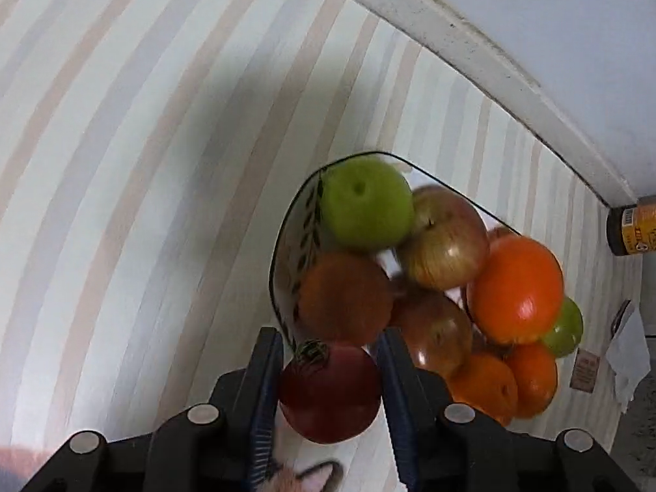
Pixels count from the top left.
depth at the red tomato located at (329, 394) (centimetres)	10.6
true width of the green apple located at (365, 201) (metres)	0.052
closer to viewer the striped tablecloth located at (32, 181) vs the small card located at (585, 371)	striped tablecloth
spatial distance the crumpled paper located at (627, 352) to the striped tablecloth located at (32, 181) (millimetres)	656
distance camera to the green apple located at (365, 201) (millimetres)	207
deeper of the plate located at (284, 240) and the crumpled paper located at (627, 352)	crumpled paper
